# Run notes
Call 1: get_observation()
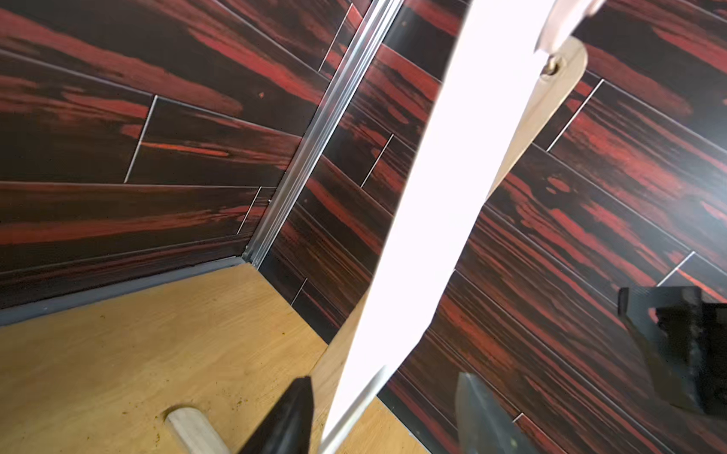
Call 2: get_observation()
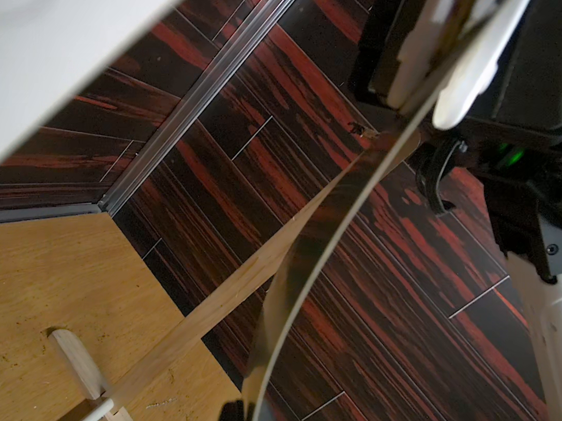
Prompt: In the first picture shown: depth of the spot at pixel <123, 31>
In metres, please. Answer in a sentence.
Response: The distance between the lens and the spot at pixel <123, 31> is 0.262 m.

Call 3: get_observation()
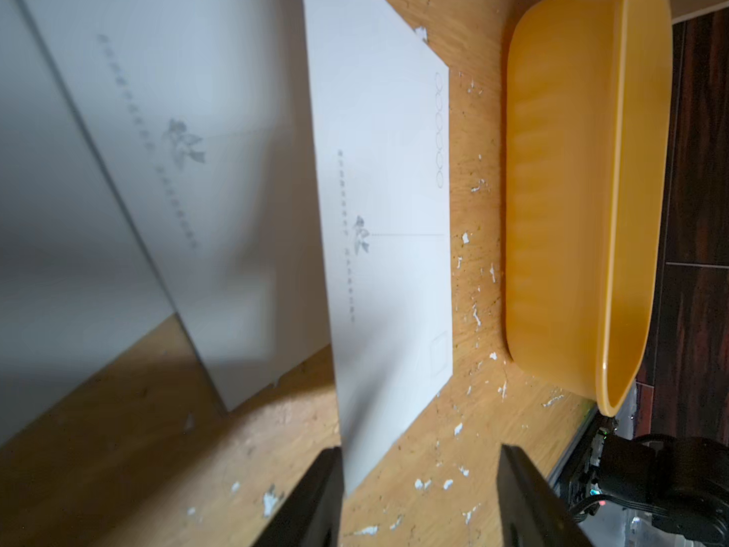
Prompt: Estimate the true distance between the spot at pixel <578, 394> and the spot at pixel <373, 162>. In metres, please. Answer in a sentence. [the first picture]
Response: Measured point to point, the spot at pixel <578, 394> and the spot at pixel <373, 162> are 0.477 m apart.

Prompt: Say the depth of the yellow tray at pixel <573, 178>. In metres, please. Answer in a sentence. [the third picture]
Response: In camera coordinates, the yellow tray at pixel <573, 178> has a depth of 0.157 m.

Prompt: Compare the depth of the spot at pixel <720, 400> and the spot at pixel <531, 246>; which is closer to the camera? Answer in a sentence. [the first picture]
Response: Checking the spot at pixel <720, 400> against the spot at pixel <531, 246>, the one with less depth is the spot at pixel <720, 400>.

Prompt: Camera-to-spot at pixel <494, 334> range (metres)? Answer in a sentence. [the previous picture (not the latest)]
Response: Along the camera's viewing axis, the spot at pixel <494, 334> is 0.601 m out.

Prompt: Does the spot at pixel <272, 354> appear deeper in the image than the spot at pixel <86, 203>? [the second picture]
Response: Nope

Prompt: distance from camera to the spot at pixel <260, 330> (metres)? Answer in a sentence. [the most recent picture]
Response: Seen from the camera, the spot at pixel <260, 330> lies at a depth of 0.109 m.

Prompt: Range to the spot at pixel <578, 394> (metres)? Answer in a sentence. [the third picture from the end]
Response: The distance from the camera to the spot at pixel <578, 394> is 0.426 m.

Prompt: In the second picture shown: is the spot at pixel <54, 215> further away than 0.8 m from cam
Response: Nope

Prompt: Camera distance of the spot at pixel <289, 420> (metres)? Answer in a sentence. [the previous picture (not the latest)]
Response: Relative to the camera, the spot at pixel <289, 420> sits at a depth of 0.679 m.

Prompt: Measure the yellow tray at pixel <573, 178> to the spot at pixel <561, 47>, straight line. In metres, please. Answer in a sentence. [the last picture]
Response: A string stretched from the yellow tray at pixel <573, 178> to the spot at pixel <561, 47> would measure 0.061 m.

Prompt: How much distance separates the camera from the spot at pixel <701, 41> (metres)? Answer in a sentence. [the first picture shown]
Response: From the lens, the spot at pixel <701, 41> is about 0.332 m away.

